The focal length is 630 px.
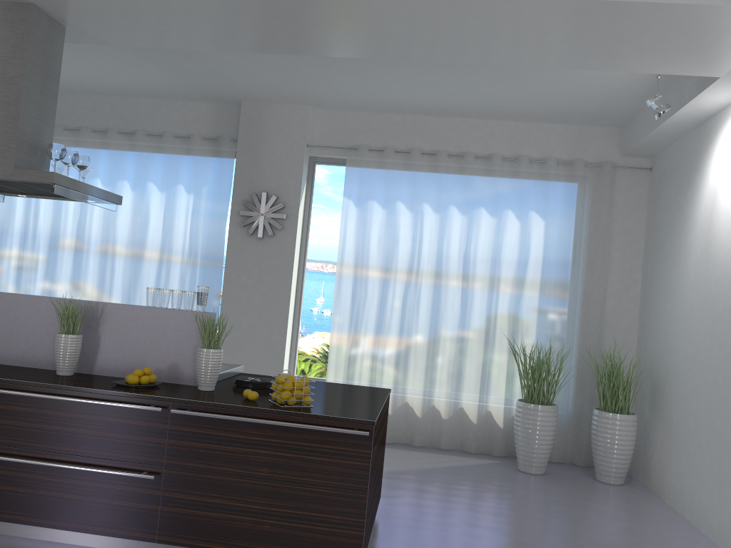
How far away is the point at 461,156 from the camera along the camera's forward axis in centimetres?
669

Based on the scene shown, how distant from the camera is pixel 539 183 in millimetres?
6613

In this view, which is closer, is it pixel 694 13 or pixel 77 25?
pixel 694 13

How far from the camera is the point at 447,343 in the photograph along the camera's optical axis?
6593mm

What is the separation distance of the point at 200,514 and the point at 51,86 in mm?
3081

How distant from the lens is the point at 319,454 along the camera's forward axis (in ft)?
10.7

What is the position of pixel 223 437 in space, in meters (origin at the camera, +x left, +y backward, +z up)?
(0.75, -3.32, -0.86)

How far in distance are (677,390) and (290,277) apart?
150 inches

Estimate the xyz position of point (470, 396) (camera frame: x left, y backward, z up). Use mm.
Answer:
(-1089, -6544, -1266)

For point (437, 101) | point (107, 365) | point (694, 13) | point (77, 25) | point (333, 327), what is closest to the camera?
point (694, 13)

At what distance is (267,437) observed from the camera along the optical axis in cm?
329

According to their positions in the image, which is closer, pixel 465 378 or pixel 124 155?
pixel 465 378

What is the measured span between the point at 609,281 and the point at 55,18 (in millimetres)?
5459

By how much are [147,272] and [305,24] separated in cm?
388

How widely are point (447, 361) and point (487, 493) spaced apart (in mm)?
1689

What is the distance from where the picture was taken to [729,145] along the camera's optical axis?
15.6 feet

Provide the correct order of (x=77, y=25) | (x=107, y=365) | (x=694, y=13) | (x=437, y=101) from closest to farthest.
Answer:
(x=694, y=13) → (x=107, y=365) → (x=77, y=25) → (x=437, y=101)

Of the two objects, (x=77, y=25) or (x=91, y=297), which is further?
(x=91, y=297)

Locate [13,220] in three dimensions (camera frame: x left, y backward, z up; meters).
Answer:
(4.00, -7.21, 0.61)

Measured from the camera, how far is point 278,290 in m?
6.74

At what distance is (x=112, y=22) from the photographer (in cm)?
434

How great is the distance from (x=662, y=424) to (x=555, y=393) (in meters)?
0.95

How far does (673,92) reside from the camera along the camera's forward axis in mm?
5194
